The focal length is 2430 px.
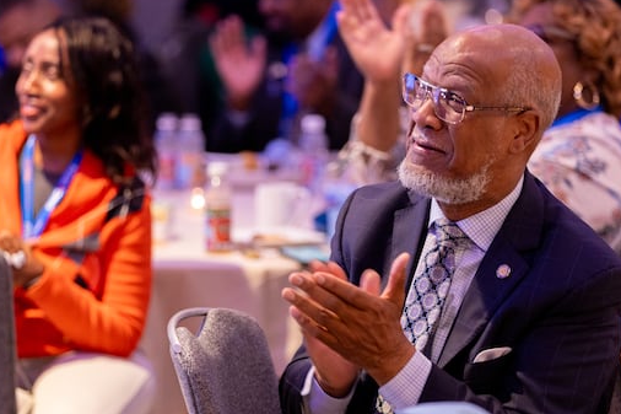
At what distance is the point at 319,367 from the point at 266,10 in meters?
7.22

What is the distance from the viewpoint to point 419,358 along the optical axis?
13.9ft

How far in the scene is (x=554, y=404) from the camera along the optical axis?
4.33 meters

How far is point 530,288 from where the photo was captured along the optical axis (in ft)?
14.6

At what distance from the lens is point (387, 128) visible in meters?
7.45

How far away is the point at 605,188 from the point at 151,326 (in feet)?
4.96

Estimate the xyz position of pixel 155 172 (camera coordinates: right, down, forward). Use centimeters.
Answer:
(-45, -10, 702)

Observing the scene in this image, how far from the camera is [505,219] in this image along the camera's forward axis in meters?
4.68

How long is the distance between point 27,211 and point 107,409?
2.88 feet

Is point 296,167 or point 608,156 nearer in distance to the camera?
point 608,156

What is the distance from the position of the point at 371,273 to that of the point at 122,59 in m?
2.93

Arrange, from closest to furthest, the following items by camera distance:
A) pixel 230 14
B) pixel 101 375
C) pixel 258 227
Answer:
pixel 101 375, pixel 258 227, pixel 230 14

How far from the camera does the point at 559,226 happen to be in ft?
15.1

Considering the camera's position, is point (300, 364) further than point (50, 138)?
No

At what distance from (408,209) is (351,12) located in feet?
8.71

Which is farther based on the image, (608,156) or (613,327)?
(608,156)

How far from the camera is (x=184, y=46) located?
12738mm

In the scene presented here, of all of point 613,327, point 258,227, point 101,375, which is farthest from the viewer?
point 258,227

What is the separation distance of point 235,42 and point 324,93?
1127mm

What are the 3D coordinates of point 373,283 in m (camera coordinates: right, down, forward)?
(0.11, 0.13, 4.18)

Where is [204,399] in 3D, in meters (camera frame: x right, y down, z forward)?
(-0.18, 0.33, 4.18)

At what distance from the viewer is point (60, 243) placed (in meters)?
6.49

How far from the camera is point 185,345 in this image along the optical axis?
423 cm
